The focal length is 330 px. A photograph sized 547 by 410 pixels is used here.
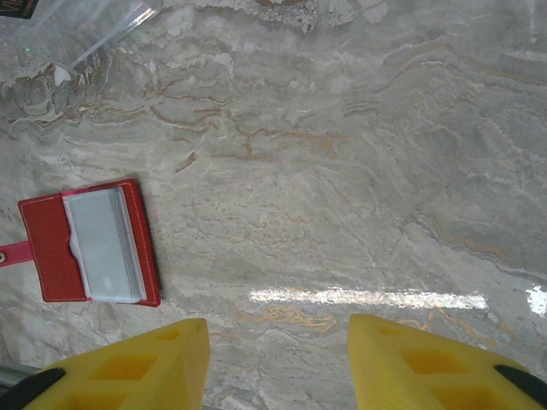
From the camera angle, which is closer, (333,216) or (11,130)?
(333,216)

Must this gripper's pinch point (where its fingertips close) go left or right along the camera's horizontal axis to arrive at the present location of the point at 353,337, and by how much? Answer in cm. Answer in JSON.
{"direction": "right", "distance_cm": 1.9}

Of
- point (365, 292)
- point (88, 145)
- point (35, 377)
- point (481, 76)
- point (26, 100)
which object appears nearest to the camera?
point (35, 377)

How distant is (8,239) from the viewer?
369 millimetres

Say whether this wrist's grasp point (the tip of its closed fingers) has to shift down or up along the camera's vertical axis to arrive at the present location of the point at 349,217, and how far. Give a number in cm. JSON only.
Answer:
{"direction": "up", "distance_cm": 2.9}

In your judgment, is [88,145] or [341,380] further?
[88,145]

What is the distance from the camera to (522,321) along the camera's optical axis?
6.32 inches

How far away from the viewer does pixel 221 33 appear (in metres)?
0.20

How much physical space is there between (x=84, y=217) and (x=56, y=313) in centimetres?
14.7

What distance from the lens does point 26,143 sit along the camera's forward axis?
32.0 centimetres

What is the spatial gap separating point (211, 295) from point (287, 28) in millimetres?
185

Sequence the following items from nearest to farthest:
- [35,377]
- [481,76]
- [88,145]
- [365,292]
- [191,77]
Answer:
[35,377] < [481,76] < [365,292] < [191,77] < [88,145]

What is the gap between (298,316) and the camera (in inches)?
8.56

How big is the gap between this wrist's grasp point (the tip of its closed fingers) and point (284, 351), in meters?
0.15

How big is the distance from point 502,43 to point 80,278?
35.5 centimetres

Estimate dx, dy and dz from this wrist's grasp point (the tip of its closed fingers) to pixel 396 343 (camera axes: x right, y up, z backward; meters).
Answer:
(0.025, 0.005, 0.021)

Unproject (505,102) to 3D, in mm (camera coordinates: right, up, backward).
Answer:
(104, 46, -148)

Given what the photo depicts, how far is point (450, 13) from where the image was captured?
0.15 m

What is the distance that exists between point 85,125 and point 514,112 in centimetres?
29.6

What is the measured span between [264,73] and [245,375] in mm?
212

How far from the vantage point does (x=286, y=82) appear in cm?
19.2

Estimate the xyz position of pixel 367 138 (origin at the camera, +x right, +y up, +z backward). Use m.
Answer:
(0.050, 0.036, -0.178)

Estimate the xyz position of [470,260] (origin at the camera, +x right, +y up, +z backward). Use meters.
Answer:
(0.098, -0.028, -0.166)

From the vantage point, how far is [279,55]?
191 mm

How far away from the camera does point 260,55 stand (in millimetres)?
196

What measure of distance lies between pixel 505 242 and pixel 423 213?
0.127 feet

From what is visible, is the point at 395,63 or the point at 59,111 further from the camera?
the point at 59,111
